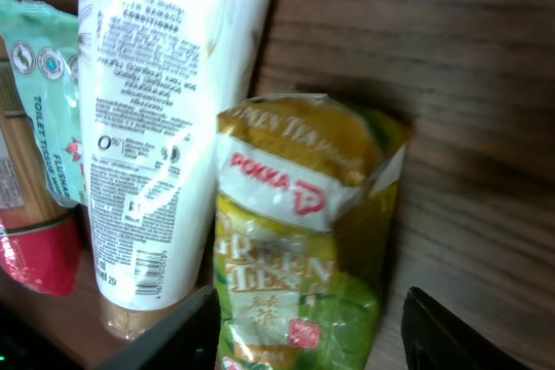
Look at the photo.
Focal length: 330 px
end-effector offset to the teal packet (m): left: 0.126, up: 0.073, forward: 0.095
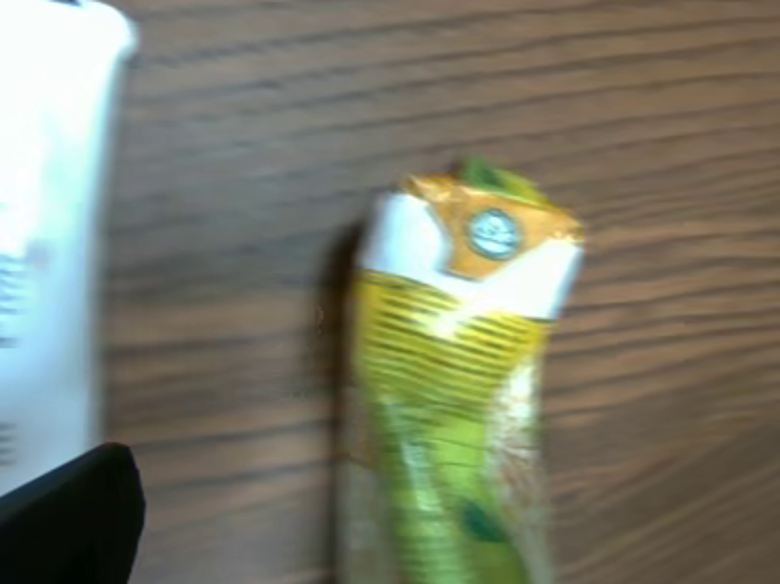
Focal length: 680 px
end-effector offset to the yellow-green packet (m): left: 0.002, up: 0.015, forward: 0.047
